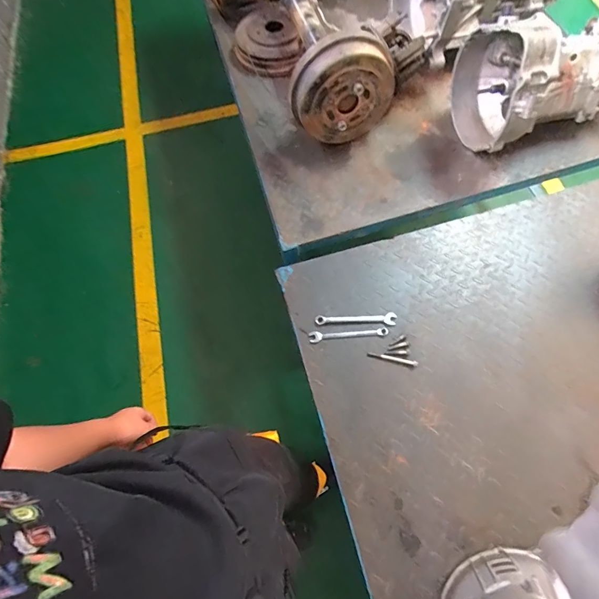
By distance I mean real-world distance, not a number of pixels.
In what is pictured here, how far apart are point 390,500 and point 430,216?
676 millimetres

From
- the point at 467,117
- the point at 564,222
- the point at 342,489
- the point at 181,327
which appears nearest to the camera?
the point at 342,489

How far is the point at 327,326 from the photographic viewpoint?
0.82 meters

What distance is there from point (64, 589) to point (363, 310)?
685 millimetres

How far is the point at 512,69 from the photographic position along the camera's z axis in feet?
2.90

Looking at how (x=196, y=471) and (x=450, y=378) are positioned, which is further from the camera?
(x=450, y=378)

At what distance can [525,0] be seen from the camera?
104.3 centimetres

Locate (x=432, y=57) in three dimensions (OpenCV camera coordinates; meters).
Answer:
(0.375, -0.678, 1.008)

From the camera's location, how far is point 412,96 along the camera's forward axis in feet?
3.53

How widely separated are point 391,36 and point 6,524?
117.0cm

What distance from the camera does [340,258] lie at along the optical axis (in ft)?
2.92

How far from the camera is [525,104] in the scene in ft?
2.55

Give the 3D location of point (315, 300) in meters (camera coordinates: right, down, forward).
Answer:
(0.037, 0.003, 0.842)

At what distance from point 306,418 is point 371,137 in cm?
99.7

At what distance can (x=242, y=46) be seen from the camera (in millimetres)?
1126

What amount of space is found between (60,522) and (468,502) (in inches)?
26.65

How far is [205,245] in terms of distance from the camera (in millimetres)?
1776

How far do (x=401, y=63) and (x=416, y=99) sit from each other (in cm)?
12.8

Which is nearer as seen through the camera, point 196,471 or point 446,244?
point 196,471

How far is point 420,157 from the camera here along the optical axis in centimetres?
98.7

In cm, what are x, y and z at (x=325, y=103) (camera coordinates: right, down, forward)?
(6.2, -46.9, 87.5)

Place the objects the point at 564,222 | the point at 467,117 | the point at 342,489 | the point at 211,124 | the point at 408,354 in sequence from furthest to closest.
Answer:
the point at 211,124 > the point at 467,117 > the point at 564,222 > the point at 408,354 > the point at 342,489
